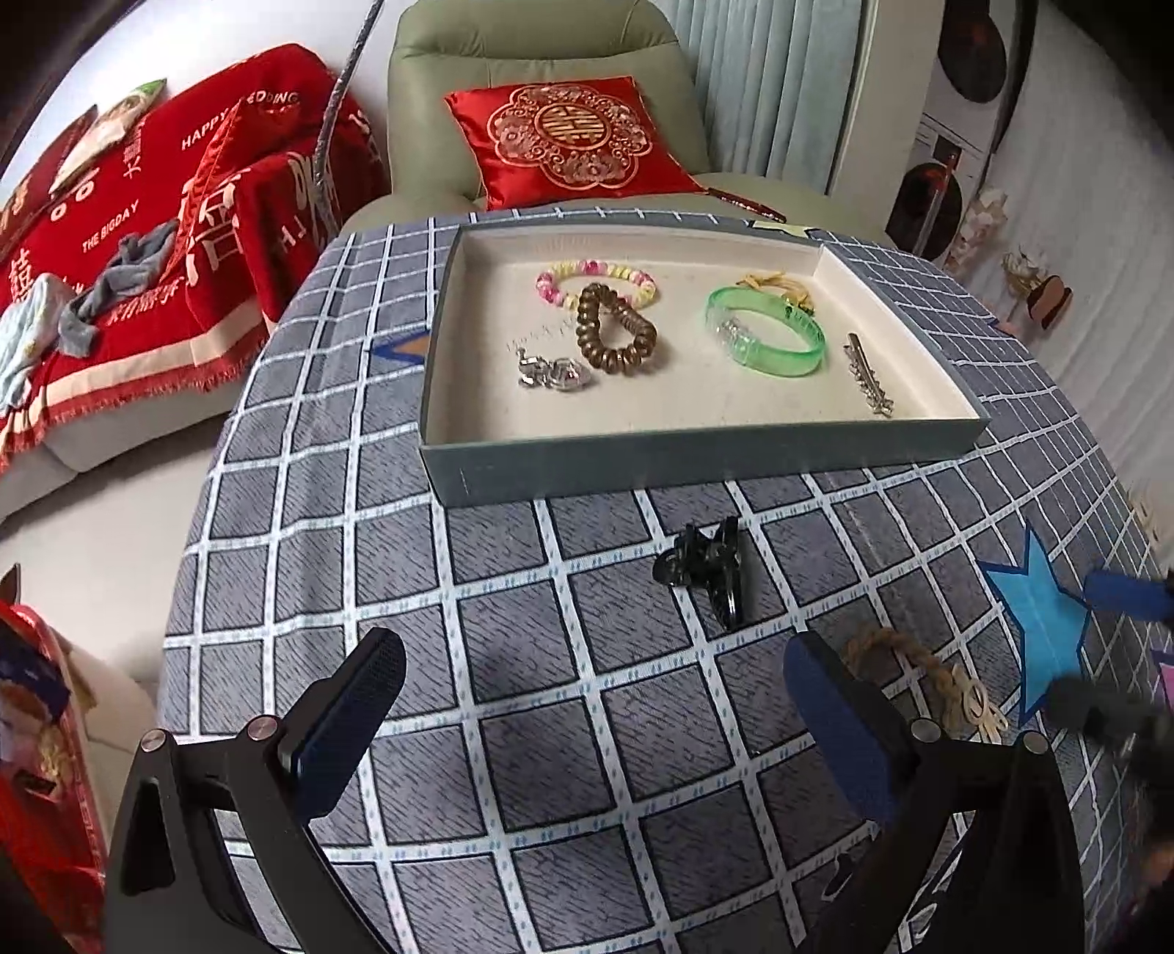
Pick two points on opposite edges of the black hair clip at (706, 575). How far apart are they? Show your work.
Real span ~ 2.9 cm
Endpoints: (654, 579), (740, 573)
Span in the image = sqrt((740 - 654)**2 + (579 - 573)**2) = 86 px
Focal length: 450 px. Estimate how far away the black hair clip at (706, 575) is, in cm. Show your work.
Distance from the camera = focal length * real span / span in the image = 450 * 2.9 / 86 = 15.2 cm
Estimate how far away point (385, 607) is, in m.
0.14
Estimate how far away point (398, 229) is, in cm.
33.4
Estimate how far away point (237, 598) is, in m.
0.14
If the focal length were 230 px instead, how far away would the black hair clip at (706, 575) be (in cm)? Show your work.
Distance from the camera = focal length * real span / span in the image = 230 * 2.9 / 86 = 7.8 cm
